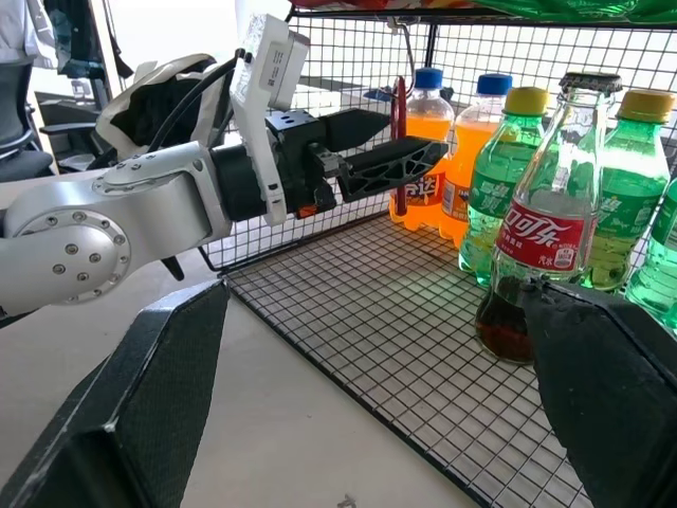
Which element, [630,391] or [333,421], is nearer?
[630,391]

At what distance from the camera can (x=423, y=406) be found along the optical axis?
25.4cm

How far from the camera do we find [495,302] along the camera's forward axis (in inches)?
10.88

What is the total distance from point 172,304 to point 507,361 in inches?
10.58

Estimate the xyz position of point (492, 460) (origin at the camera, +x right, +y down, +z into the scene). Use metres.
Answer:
(0.087, 0.111, 0.223)

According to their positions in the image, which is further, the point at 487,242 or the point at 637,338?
the point at 487,242

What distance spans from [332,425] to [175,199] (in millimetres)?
155

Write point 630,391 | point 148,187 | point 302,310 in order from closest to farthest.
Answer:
point 630,391 < point 148,187 < point 302,310

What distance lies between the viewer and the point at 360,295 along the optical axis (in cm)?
35.4

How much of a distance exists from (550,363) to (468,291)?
11.28 inches

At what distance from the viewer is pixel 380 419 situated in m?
0.243

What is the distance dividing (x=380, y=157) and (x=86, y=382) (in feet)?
0.678

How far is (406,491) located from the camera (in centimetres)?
20.7

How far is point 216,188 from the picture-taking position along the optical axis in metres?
0.240

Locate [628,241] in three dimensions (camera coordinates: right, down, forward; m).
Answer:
(0.220, -0.009, 0.306)

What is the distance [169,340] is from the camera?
7.0cm

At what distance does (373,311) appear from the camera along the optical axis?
13.17 inches

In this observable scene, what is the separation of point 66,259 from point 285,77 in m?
0.143

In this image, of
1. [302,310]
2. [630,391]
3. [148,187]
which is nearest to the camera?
[630,391]

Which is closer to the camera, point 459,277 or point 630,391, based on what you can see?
point 630,391

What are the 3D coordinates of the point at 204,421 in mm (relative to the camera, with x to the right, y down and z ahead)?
(-25, 33, 83)

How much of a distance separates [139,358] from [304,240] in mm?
368

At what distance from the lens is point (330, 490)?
8.15 inches
